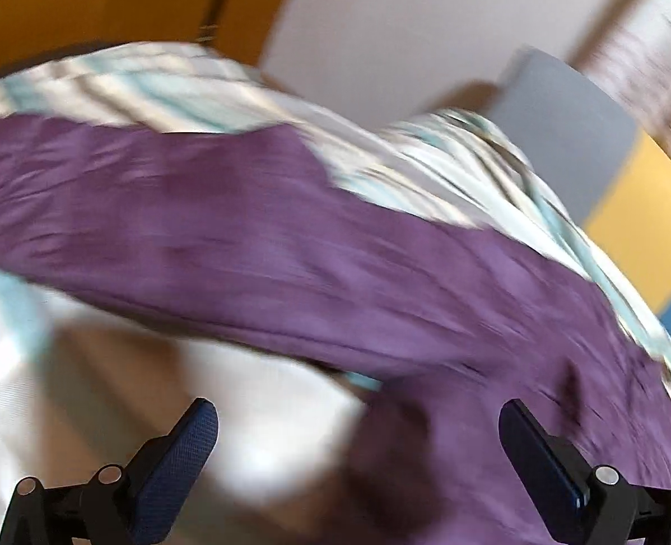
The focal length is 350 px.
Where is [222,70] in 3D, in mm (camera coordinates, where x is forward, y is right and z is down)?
(368, -145, -257)

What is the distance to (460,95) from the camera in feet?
3.312

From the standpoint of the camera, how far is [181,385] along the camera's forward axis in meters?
0.121

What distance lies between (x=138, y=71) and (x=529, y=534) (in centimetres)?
51.3

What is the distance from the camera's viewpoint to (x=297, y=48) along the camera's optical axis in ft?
3.982

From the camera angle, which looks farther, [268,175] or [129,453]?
[268,175]

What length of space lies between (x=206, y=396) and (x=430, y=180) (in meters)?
0.305

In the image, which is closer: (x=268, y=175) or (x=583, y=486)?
(x=583, y=486)

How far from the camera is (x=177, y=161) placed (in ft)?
0.557

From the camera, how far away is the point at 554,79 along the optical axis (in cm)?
63.6

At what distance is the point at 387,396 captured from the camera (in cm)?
14.2

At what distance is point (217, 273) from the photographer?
132 mm

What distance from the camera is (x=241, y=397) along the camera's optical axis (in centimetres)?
12.7

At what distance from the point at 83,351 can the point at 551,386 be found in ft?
0.828

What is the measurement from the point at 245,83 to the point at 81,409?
0.381 meters

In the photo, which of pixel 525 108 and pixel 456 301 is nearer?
pixel 456 301

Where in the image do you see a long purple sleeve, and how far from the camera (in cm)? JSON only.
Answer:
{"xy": [180, 236], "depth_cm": 13.9}

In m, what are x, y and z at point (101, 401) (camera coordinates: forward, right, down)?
(0.103, -0.090, 0.046)
